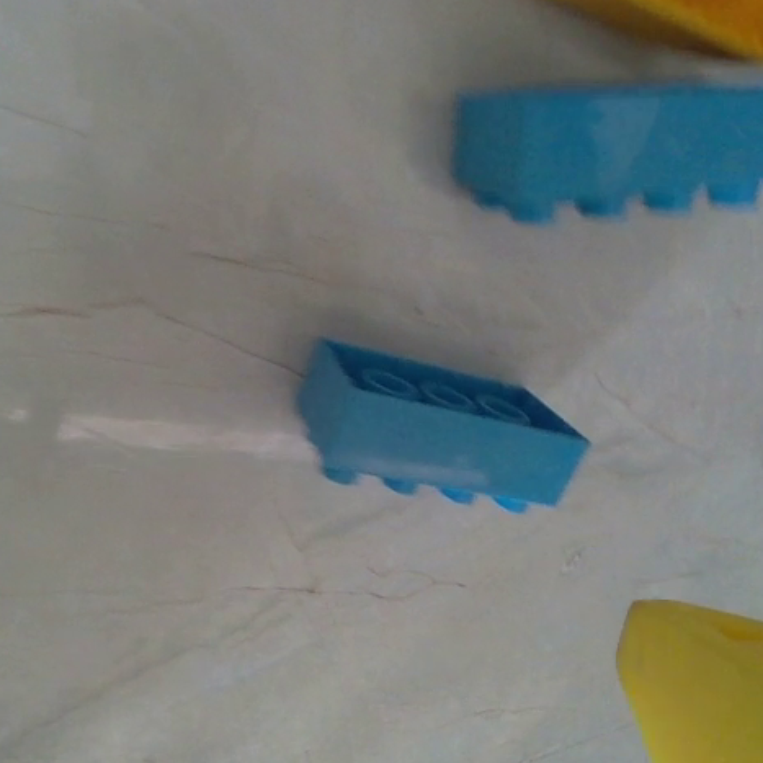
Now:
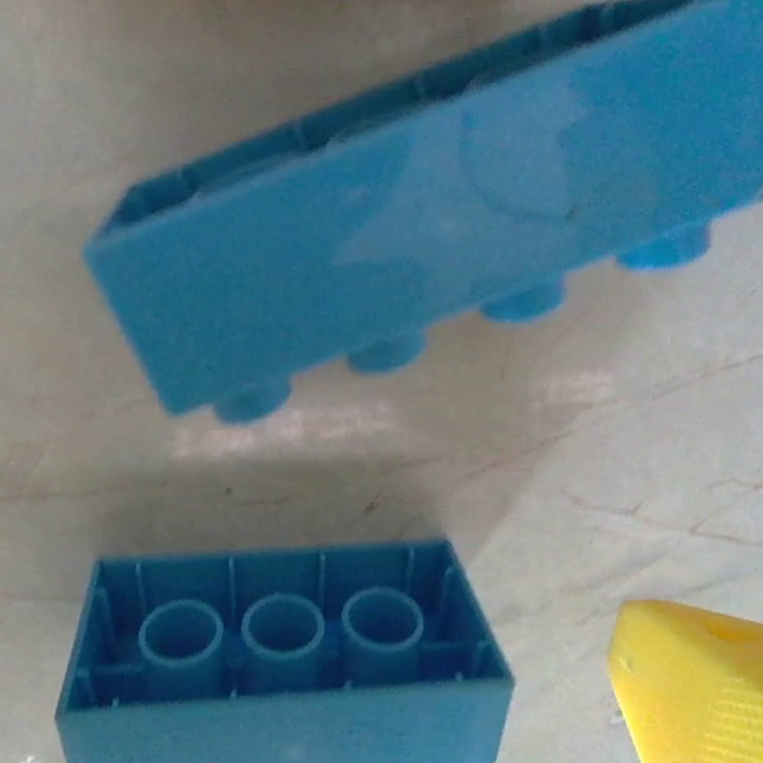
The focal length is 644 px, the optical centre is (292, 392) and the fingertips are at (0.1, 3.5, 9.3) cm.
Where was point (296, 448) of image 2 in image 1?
[467, 291]
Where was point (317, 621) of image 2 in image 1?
[464, 398]
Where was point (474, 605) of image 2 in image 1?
[554, 414]
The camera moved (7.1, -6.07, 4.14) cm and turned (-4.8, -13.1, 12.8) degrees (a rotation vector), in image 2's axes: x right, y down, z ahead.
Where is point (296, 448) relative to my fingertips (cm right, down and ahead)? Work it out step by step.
Match in image 1: (467, 291)
Lens distortion: small
Without the rotation = (467, 291) rotated by (4.8, 13.1, -12.8) degrees = (606, 165)
Parallax in x = 606 - 296 = 310 px
Pixels from centre = 606 - 292 = 314 px
Depth = (focal length * move right - pixels from centre * move ahead) / parallax = (644 * 7.1 - 314 * 4.14) / 310 = (4572.4 - 1299.96) / 310 = 3272.44 / 310 = 10.6 cm
Right of the camera = (x - centre x) * depth / focal length = (296 - 292) * 10.6 / 644 = 0.1 cm
Down from the camera = (y - centre y) * depth / focal length = (448 - 392) * 10.6 / 644 = 0.9 cm
From the fingertips = (right, down, depth) - fingertips = (0.1, 0.9, 10.6) - (0.1, 3.5, 9.3) = (0.0, -2.6, 1.3) cm
Between the fingers? no
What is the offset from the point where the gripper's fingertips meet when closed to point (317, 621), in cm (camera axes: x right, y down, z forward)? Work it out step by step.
Match in image 1: (464, 398)
Lens distortion: small
Without the rotation = (464, 398) rotated by (4.8, 13.1, -12.8) degrees = (626, 282)
Parallax in y = 282 - 621 = -339 px
Pixels from centre = 282 - 392 = -110 px
Depth = (focal length * move down - pixels from centre * move ahead) / parallax = (644 * (-6.07) - (-110) * 4.14) / (-339) = (-3909.08 - (-455.4)) / (-339) = -3453.68 / (-339) = 10.2 cm
Right of the camera = (x - centre x) * depth / focal length = (317 - 292) * 10.2 / 644 = 0.4 cm
Down from the camera = (y - centre y) * depth / focal length = (621 - 392) * 10.2 / 644 = 3.6 cm
From the fingertips = (right, down, depth) - fingertips = (0.4, 3.6, 10.2) - (0.1, 3.5, 9.3) = (0.3, 0.1, 0.9) cm
Between the fingers? maybe
